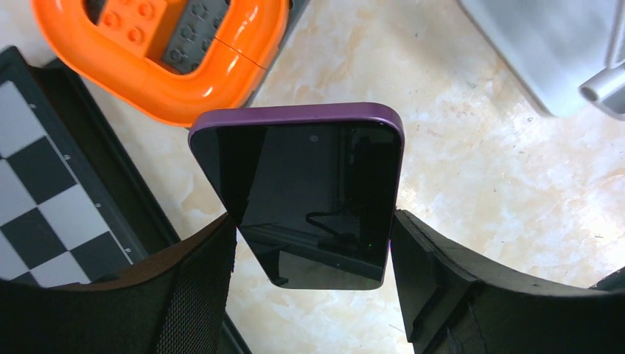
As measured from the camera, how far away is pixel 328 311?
0.256m

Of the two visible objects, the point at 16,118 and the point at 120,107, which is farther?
the point at 120,107

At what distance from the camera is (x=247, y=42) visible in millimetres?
190

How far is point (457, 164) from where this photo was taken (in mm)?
223

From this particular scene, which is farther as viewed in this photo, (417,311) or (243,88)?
(243,88)

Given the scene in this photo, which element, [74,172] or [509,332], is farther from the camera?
[74,172]

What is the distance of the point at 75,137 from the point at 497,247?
0.300 meters

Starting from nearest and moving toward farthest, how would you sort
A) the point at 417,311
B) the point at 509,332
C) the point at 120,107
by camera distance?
1. the point at 509,332
2. the point at 417,311
3. the point at 120,107

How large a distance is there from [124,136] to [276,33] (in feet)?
0.457

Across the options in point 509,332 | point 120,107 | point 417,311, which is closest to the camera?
point 509,332

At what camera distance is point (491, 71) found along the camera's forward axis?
0.208 metres

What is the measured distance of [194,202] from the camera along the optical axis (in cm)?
24.3

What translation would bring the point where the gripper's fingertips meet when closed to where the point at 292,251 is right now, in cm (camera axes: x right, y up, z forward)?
(-1.2, -1.7, 0.6)

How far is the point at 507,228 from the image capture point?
0.231 m

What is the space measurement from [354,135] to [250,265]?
0.187m

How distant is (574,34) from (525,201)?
0.112 m

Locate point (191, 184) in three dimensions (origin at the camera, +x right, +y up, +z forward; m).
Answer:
(-0.095, -0.005, 0.239)

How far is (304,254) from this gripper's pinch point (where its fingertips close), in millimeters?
21

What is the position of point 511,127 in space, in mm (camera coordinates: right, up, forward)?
(131, 33, 215)

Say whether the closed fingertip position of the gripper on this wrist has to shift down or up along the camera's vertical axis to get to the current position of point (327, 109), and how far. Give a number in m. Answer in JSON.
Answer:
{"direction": "up", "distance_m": 0.039}

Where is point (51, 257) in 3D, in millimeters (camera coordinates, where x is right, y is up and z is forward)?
(-184, -56, 218)

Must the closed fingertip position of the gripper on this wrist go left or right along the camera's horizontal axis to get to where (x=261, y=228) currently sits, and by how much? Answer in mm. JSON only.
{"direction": "left", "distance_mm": 25}

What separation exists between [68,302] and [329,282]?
0.149m

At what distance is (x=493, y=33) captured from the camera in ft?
0.661

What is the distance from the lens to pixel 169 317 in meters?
0.075

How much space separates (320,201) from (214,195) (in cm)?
14.1

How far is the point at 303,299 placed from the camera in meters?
0.255
